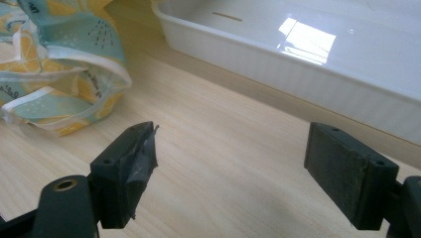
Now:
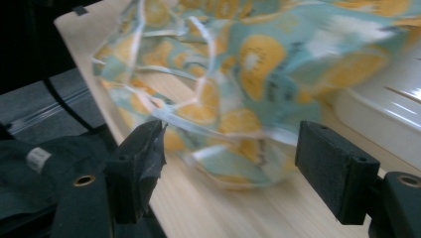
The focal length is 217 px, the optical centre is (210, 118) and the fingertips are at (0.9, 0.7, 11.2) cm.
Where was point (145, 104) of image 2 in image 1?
out of view
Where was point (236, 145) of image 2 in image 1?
[62, 86]
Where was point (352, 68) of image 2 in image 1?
out of view
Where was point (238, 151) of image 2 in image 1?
[67, 93]
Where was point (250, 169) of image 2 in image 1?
[86, 110]
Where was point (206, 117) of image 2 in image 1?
[30, 70]
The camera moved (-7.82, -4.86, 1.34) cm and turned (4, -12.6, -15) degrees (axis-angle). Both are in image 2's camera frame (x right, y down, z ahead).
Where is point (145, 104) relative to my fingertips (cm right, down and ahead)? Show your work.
Match in image 1: out of view, so can't triangulate
Depth by eye ≈ 20.1 cm
Right of the camera = (x − centre x) × depth / focal length = (145 − 210) × 20.1 / 217 = -6.0 cm
Down from the camera = (y − centre y) × depth / focal length = (104 − 118) × 20.1 / 217 = -1.3 cm
From the fingertips = (right, down, depth) − fingertips = (-6.0, -1.3, 20.1) − (0.9, 0.7, 11.2) = (-6.9, -2.0, 8.9) cm
Would the fingertips close on that exact spot? no
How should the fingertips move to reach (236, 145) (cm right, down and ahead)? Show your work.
Match in image 1: (62, 86)
Lens distortion: small
With the camera's turn undone = (62, 86) rotated by (-4, 12.6, 15) degrees = (134, 77)
Disparity in x = 134 − 236 = -102 px
Pixels from centre = 134 − 210 = -76 px
Depth = (focal length × move right − pixels from centre × move ahead) / disparity = (217 × (-7.82) − (-76) × 1.34) / (-102) = (-1696.94 − (-101.84)) / (-102) = -1595.1 / (-102) = 15.6 cm
Right of the camera = (x − centre x) × depth / focal length = (236 − 210) × 15.6 / 217 = 1.9 cm
Down from the camera = (y − centre y) × depth / focal length = (145 − 118) × 15.6 / 217 = 1.9 cm
From the fingertips = (right, down, depth) − fingertips = (1.9, 1.9, 15.6) − (0.9, 0.7, 11.2) = (1.0, 1.2, 4.4) cm
Would the fingertips close on that exact spot? no
